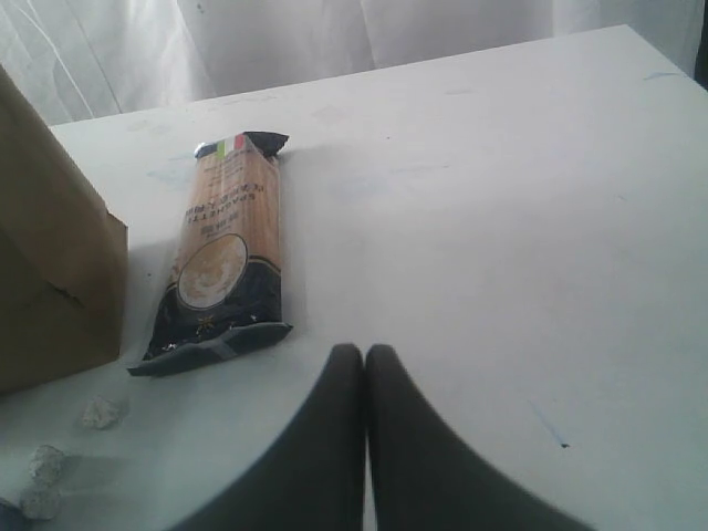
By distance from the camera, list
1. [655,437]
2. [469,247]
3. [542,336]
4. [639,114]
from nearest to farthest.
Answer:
[655,437] → [542,336] → [469,247] → [639,114]

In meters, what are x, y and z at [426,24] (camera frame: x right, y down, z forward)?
(0.099, -0.290, 0.733)

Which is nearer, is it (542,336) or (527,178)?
(542,336)

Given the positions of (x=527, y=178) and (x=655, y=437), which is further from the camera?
(x=527, y=178)

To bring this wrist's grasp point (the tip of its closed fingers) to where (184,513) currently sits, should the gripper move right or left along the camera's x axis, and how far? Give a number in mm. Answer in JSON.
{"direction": "left", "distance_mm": 87}

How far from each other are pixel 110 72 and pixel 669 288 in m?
0.787

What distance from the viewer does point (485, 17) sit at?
722 millimetres

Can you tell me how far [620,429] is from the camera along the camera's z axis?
269 millimetres

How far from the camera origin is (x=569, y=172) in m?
0.447

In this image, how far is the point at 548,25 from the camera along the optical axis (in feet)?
2.364

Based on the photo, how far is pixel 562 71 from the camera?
0.595m

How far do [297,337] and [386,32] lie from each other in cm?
52.2

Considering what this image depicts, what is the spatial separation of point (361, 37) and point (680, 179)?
471mm

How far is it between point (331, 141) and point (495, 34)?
317 millimetres

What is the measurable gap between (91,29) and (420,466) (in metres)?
0.869

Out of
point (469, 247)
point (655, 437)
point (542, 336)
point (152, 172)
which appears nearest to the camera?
point (655, 437)

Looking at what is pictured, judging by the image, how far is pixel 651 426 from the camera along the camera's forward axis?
0.267 m

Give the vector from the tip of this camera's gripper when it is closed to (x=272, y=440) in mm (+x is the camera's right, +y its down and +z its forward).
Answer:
(-46, 76, 183)

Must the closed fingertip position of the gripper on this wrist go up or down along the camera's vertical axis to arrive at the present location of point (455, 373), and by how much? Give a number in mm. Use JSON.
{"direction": "down", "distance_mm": 42}

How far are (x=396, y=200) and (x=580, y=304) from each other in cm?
17.8

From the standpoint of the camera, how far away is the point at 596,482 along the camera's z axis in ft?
0.826

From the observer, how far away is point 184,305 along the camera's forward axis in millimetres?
365

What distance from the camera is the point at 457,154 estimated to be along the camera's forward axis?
1.649 feet

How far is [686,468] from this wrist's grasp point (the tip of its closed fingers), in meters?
0.209

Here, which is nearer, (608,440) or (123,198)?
(608,440)

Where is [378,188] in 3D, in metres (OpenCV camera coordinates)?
(0.023, -0.047, 0.483)

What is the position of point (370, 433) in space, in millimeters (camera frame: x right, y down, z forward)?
(3, 33, 94)
